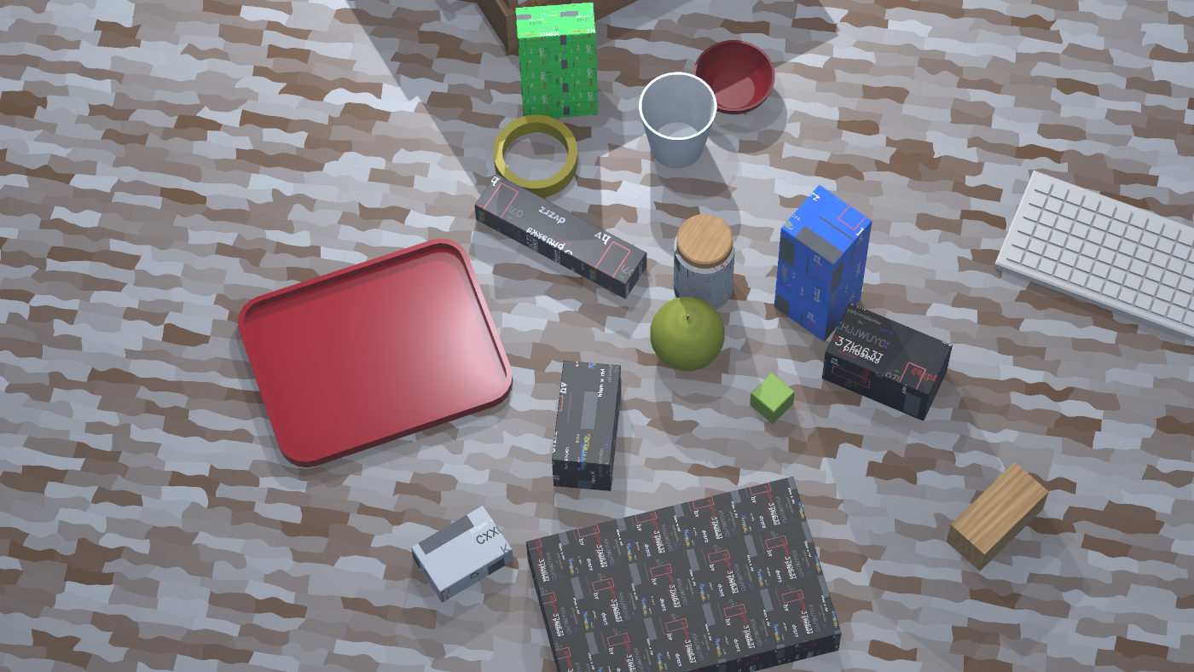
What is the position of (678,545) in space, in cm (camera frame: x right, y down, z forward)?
(8.7, 22.3, 319.4)

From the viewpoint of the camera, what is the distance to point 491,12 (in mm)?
3492

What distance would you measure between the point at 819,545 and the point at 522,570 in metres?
0.32

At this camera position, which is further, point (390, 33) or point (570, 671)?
point (390, 33)

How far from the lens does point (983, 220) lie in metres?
3.42

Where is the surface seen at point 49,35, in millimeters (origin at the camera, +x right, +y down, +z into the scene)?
(-646, -355, 3540)

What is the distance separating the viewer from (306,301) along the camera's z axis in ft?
11.10

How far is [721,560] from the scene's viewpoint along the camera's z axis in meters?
3.19

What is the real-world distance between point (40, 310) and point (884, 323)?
94.9 cm

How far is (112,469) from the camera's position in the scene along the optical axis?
3.30 metres

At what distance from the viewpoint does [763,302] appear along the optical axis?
3376 mm

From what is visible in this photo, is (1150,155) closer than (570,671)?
No

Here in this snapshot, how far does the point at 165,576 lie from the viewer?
3.25 metres

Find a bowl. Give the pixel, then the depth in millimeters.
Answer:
(736, 75), 3498 millimeters

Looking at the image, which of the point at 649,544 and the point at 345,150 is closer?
the point at 649,544

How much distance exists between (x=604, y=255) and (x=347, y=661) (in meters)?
0.54

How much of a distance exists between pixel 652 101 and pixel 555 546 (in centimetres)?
55.1

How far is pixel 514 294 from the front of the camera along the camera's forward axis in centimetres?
338.5
